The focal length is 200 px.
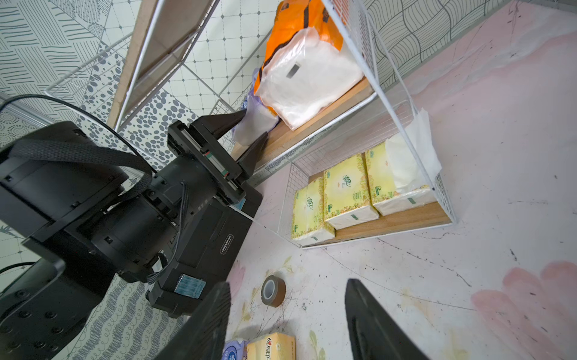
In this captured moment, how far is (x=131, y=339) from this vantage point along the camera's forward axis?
0.615m

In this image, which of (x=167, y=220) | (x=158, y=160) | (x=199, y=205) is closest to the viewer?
(x=167, y=220)

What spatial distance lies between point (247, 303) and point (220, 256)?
0.550 ft

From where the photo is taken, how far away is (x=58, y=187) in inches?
5.80

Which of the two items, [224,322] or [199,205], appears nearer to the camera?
[224,322]

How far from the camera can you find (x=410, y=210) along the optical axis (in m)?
0.332

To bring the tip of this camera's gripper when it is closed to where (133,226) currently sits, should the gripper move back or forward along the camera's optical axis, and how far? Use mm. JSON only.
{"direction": "forward", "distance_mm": 78}

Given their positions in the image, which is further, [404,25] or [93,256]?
[404,25]

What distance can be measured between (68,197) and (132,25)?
55.5 centimetres

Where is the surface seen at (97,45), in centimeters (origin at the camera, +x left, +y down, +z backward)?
(50.2, -32.6, -53.8)

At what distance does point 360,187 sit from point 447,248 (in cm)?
14.6

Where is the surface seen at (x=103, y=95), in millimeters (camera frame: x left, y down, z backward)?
(573, -235, -634)

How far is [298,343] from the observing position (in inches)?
14.64

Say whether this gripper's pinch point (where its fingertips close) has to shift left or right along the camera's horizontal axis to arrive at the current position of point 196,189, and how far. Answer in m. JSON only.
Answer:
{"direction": "left", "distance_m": 0.092}

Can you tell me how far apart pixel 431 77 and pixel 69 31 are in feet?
2.971

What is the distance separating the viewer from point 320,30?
15.2cm

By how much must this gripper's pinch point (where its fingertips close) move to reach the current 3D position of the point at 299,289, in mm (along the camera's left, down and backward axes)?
(-29, 175, -334)

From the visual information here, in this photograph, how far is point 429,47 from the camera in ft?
1.667

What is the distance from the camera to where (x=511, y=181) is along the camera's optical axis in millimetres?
273

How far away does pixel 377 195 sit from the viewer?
1.102ft

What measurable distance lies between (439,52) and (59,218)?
0.708 m

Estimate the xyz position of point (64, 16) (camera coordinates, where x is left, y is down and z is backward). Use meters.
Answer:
(0.547, -0.368, -0.496)

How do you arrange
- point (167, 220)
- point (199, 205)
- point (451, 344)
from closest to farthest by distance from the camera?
point (167, 220)
point (199, 205)
point (451, 344)

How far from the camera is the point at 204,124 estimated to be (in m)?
0.219

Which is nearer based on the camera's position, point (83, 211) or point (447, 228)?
point (83, 211)

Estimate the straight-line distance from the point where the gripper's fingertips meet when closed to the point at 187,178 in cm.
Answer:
15.4

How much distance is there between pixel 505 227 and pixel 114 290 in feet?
3.100
